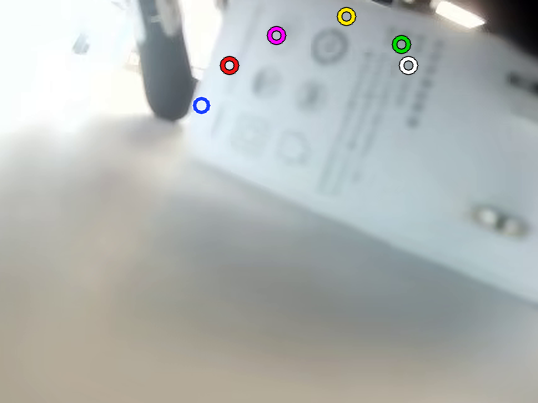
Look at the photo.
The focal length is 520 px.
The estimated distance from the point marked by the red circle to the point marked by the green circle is 31 millimetres.
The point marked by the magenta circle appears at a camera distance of 87 millimetres.
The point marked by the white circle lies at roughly 77 millimetres from the camera.
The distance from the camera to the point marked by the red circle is 90 millimetres.
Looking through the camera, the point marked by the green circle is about 78 millimetres away.
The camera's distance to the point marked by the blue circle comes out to 92 millimetres.
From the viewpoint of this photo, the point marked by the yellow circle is 82 millimetres away.
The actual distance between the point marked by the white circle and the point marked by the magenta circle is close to 24 millimetres.
